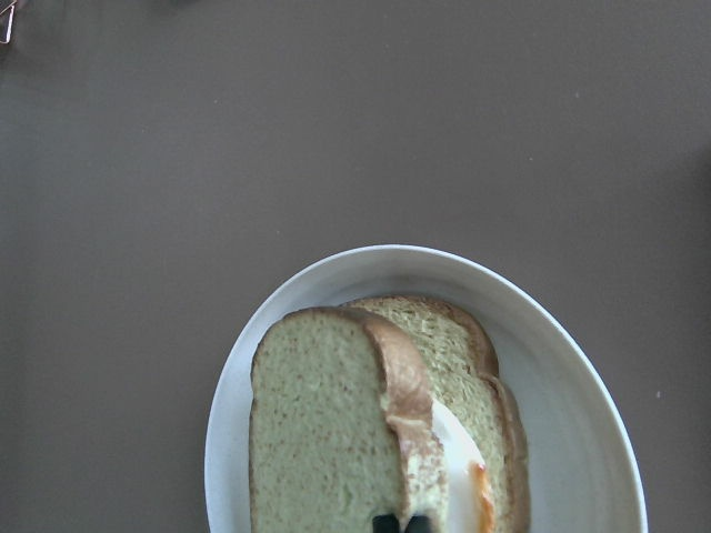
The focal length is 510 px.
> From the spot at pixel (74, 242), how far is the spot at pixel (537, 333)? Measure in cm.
approx. 36.8 cm
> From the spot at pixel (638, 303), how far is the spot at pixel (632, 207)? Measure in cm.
approx. 3.7 cm
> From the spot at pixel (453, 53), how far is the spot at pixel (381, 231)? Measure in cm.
approx. 9.2 cm
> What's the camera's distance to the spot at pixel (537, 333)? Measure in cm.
approx. 19.6 cm
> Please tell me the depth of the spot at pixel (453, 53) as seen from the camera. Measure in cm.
approx. 24.7 cm
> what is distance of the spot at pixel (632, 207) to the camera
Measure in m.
approx. 0.197 m
